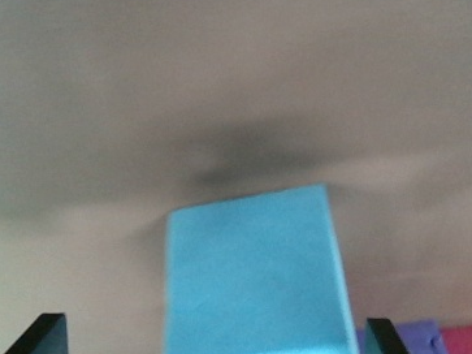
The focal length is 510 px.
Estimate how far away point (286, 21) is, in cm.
13.7
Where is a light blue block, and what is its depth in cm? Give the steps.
Pixel: (260, 342)
Edge pixels: (165, 323), (346, 295)
Span in the image = √((346 - 165)² + (323 - 295)²) = 183 px
Physical span ≈ 5.8 cm
Distance = focal length · physical span / span in the image = 510 · 5.8 / 183 = 16.2 cm
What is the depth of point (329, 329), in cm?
14.8
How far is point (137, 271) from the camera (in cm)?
22.6
